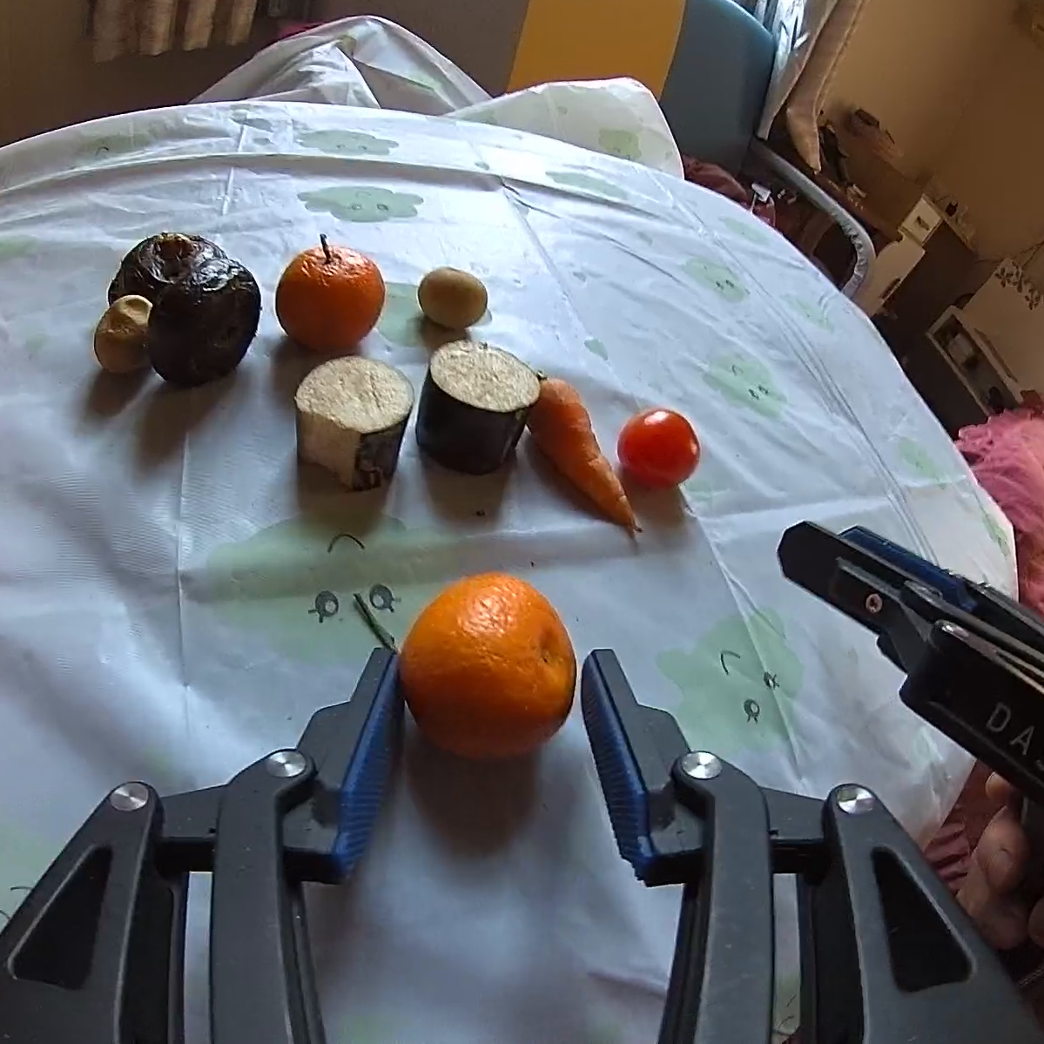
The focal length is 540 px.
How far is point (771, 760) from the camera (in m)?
0.14
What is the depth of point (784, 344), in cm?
30.4
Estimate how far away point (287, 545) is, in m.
0.14
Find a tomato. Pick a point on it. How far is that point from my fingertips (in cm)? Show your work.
Where the fingertips would meet: at (490, 659), depth ~ 13.1 cm
Tomato: at (660, 448), depth ~ 17.4 cm
Ahead = object depth - fingertip depth = 17.4 - 13.1 = 4.3 cm
Right of the fingertips ~ 5.7 cm
Down from the fingertips ~ -5.9 cm
Distance = sqrt(ahead**2 + right**2 + down**2) = sqrt(4.3**2 + 5.7**2 + (-5.9)**2) = 9.3 cm
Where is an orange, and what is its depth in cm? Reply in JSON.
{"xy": [486, 656], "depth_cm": 10.0}
